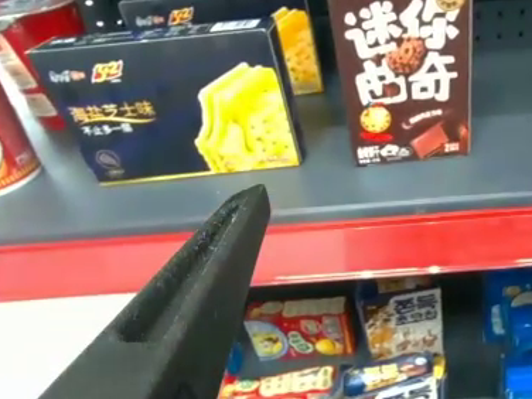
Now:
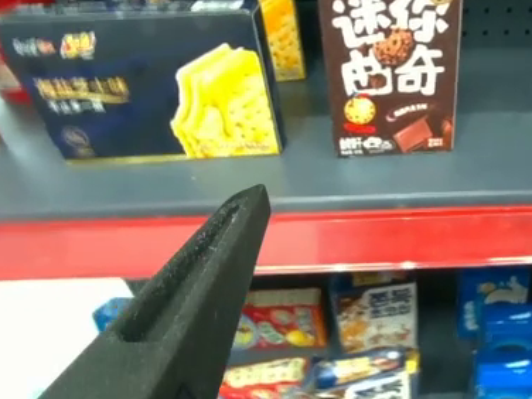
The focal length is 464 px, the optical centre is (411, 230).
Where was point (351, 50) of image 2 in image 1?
[364, 61]
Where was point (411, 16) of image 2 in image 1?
[421, 24]
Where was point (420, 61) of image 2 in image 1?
[433, 68]
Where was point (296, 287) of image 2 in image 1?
[323, 297]
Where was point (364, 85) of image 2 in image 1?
[379, 94]
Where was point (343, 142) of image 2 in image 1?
[360, 151]
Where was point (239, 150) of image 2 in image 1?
[261, 164]
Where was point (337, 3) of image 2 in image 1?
[349, 16]
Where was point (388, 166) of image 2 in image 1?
[406, 172]
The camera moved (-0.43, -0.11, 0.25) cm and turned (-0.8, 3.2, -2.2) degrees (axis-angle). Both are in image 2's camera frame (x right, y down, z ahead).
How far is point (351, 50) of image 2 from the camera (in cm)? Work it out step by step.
Same point in image 1: (364, 61)
Lens distortion: small
Corrected for the turn = (364, 61) rotated by (0.8, -3.2, 2.2) degrees = (344, 50)
Shift in x = 344 - 351 = -7 px, too small to triangulate
Depth by eye: about 28.6 cm
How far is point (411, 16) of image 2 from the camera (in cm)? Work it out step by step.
Same point in image 1: (421, 24)
Lens distortion: small
Corrected for the turn = (421, 24) rotated by (0.8, -3.2, 2.2) degrees = (403, 16)
Shift in x = 403 - 411 = -8 px, too small to triangulate
Depth by eye: about 27.9 cm
